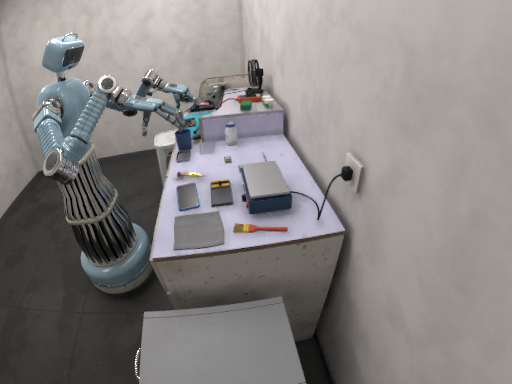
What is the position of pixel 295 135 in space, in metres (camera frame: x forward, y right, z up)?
(1.125, 0.176, 0.252)

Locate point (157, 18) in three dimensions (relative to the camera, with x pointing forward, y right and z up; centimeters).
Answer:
(203.4, -97.6, 172.0)

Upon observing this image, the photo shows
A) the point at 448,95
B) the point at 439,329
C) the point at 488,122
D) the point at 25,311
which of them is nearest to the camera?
the point at 488,122

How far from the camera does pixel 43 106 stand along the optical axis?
67.9cm

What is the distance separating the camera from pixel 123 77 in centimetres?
230.3

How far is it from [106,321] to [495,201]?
65.90 inches

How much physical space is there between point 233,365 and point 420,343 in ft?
1.39

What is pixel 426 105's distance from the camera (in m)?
0.34

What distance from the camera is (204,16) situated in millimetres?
2118

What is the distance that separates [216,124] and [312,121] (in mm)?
483

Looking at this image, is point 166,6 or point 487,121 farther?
point 166,6

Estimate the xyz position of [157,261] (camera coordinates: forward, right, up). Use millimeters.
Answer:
(641, -263, -186)

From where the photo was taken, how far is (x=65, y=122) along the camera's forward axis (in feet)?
2.71

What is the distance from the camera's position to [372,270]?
59.0cm

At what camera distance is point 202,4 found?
2.04 m

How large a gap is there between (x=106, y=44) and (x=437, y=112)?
9.450 feet

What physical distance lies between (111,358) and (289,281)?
1.06 metres

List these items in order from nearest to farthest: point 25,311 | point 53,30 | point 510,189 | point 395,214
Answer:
point 510,189 < point 395,214 < point 25,311 < point 53,30

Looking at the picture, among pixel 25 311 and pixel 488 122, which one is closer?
pixel 488 122

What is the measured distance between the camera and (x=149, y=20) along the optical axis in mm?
2028

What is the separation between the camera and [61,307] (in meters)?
1.21

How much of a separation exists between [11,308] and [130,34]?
2.65 meters

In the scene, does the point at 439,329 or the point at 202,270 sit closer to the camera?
the point at 439,329
